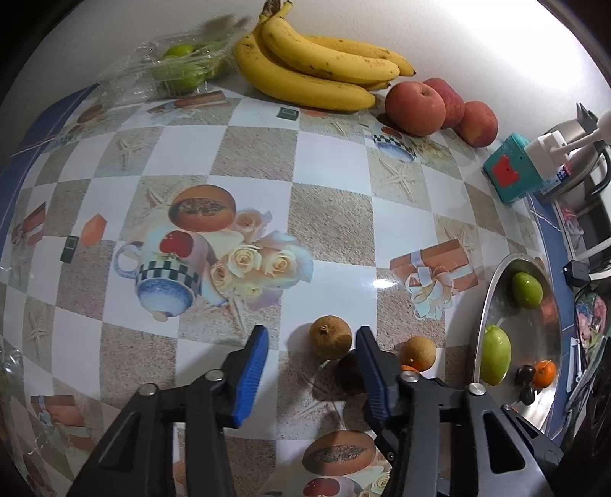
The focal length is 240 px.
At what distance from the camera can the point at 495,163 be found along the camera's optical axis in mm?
229

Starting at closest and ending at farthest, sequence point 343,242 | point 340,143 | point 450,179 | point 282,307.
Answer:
1. point 282,307
2. point 343,242
3. point 340,143
4. point 450,179

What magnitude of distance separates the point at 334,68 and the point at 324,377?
0.269 m

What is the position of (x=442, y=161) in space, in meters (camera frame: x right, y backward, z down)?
(0.158, -0.226, -0.128)

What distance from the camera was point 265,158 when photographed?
175 mm

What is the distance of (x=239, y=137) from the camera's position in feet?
0.580

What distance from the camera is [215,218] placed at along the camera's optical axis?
0.506ft

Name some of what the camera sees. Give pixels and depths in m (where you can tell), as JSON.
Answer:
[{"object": "dark fruit", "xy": [349, 373], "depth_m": 0.124}, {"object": "brown round fruit", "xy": [330, 337], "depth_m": 0.125}, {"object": "teal box", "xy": [514, 168]}]

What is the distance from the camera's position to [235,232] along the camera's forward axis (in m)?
0.154

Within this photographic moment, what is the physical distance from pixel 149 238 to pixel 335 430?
0.607ft

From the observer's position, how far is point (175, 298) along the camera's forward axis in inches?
5.29

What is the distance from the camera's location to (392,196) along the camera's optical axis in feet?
0.622

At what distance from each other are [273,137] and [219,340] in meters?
0.170

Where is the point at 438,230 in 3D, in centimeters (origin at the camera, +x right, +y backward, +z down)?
(11.9, -19.1, -3.6)

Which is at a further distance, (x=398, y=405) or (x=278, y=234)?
(x=278, y=234)

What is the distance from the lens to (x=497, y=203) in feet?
0.775

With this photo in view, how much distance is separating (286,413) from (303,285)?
8.5 cm
